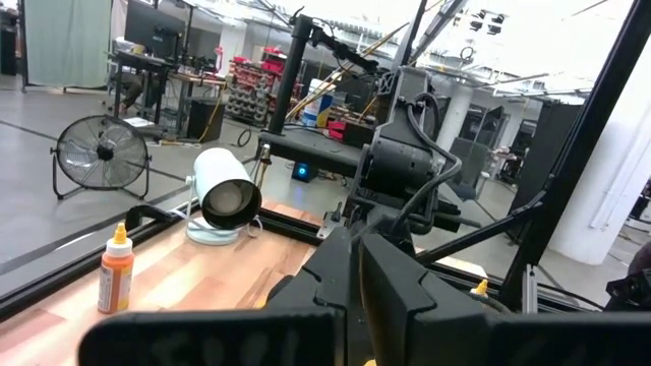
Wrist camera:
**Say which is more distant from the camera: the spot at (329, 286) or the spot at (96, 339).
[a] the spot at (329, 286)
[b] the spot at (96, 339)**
[a]

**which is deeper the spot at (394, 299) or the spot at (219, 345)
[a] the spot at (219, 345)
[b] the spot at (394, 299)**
[b]

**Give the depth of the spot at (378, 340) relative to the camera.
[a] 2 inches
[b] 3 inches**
[b]

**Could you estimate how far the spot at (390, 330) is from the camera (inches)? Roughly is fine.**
3 inches

